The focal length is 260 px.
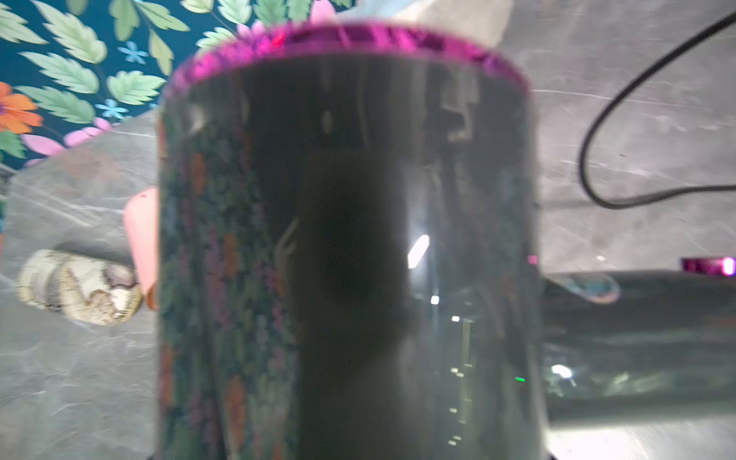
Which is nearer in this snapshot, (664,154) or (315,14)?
(664,154)

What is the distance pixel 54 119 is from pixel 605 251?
2.479ft

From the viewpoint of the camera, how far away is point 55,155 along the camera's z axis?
15.82 inches

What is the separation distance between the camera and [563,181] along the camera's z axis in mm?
290

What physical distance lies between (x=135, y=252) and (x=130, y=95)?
336 millimetres

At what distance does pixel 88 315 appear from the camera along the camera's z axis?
25.9cm

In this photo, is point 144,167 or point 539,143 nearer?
point 539,143

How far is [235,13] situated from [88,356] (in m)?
0.467

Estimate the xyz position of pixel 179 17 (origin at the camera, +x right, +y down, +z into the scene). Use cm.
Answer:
(-27.3, -29.0, 37.0)

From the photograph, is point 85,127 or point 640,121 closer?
point 640,121

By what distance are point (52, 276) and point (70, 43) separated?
1.002ft

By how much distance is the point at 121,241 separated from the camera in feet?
1.060

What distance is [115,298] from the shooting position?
10.34 inches

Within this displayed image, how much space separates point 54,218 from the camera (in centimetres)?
35.0

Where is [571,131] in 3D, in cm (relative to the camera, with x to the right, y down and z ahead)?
(23.3, -10.6, 31.2)

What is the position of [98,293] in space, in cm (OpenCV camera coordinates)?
(-27.9, 6.1, 26.1)

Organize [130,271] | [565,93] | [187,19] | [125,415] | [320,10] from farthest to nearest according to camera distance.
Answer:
[320,10]
[187,19]
[565,93]
[130,271]
[125,415]

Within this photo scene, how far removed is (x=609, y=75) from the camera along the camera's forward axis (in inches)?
13.23

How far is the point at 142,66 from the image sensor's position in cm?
39.3

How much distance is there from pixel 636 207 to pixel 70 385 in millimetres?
604

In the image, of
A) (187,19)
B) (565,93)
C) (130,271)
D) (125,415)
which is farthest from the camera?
(187,19)

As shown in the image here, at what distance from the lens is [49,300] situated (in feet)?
0.865

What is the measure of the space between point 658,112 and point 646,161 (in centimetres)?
6.9
